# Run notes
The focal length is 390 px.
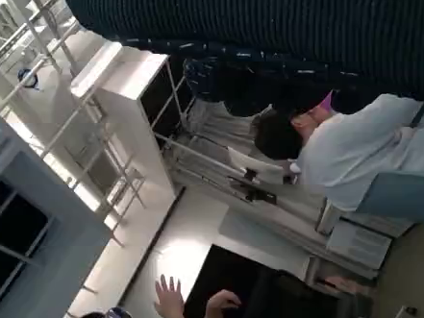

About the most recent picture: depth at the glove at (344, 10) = 6.2 cm
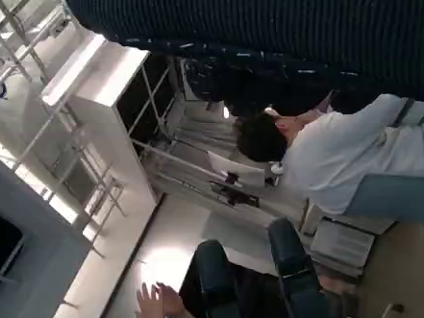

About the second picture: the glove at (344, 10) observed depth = 7.2 cm
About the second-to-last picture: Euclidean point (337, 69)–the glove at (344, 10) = 1.0 cm
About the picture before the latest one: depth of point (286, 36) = 6.9 cm
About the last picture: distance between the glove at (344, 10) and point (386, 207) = 116.5 cm
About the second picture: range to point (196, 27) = 8.6 cm
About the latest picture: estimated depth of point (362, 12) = 7.1 cm
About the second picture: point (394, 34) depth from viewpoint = 7.0 cm
